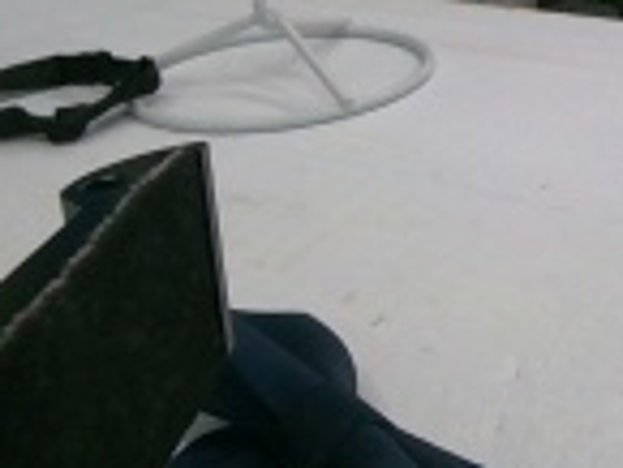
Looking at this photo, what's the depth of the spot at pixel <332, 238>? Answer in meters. 0.292 m
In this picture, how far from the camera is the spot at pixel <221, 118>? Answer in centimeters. 40.1 cm
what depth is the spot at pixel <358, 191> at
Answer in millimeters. 318 mm
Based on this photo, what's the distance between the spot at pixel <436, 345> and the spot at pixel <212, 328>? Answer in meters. 0.136 m
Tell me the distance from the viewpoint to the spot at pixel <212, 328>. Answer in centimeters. 10.5 cm
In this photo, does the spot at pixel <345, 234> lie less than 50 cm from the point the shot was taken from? yes
